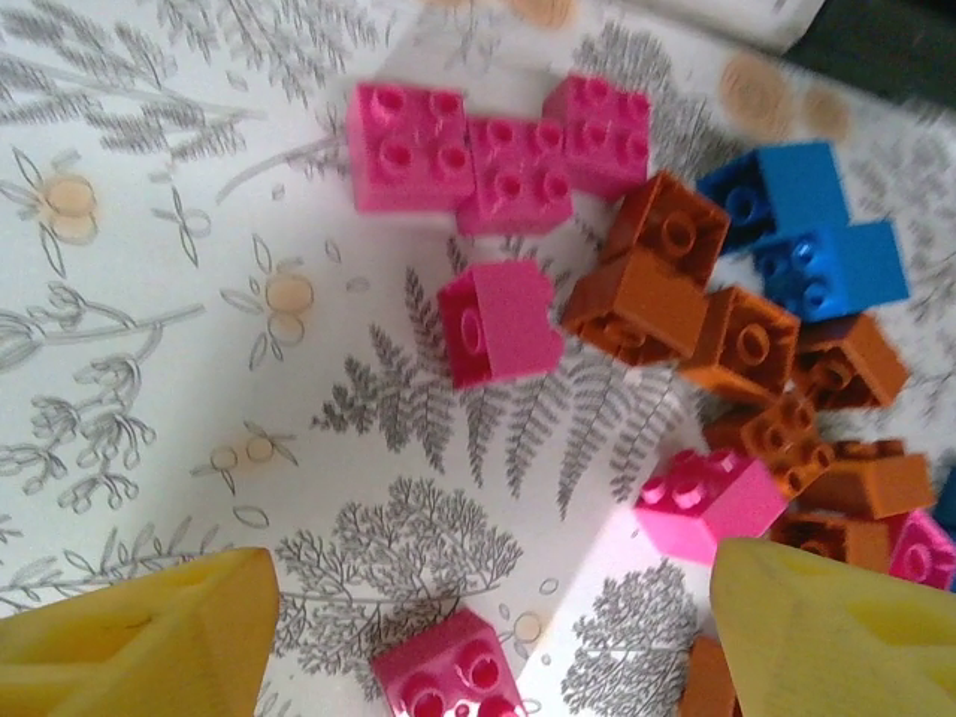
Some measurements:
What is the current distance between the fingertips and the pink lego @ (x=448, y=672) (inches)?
2.8
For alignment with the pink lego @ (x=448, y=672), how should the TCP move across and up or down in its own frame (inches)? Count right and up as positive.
[-0.4, -2.6]
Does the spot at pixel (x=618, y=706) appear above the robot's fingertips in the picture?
no
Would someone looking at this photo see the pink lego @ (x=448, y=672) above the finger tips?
no
